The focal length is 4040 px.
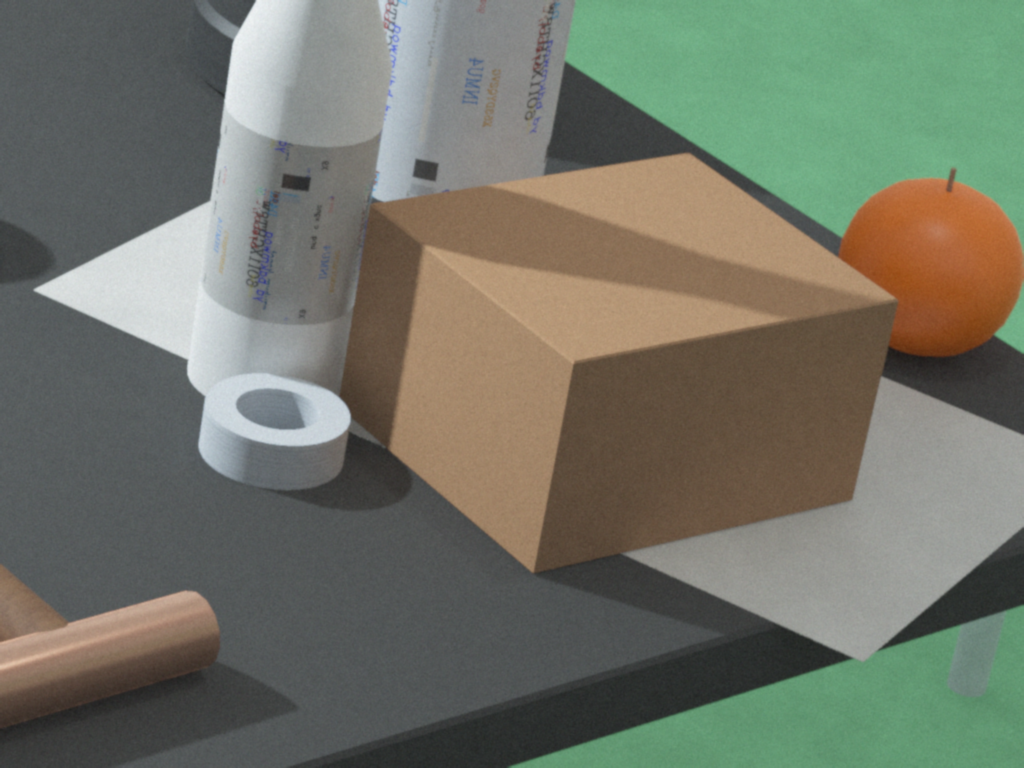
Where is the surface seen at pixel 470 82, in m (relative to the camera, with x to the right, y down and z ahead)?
(-0.017, -0.120, 1.608)

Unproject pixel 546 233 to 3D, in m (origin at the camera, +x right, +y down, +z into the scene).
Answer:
(0.013, -0.057, 1.522)

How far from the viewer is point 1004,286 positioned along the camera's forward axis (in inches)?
65.10

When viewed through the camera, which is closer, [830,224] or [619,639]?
[619,639]

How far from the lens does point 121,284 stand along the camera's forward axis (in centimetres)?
162.4

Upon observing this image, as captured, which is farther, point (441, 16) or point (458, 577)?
point (441, 16)

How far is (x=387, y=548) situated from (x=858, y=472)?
0.651ft

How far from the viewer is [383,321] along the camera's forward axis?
1.527m

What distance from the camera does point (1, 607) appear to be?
53.24 inches

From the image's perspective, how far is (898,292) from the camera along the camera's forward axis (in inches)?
64.80

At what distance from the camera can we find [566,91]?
1868 millimetres

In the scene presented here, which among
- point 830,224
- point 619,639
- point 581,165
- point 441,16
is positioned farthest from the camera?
point 830,224

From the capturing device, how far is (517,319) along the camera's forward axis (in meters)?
1.456

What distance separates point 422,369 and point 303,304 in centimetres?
5.4

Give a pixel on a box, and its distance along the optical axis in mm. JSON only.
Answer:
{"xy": [613, 357], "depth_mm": 1444}

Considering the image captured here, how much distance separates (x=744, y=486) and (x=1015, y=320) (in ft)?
6.223

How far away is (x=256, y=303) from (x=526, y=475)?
133 millimetres

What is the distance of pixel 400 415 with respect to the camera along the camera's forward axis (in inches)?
60.13
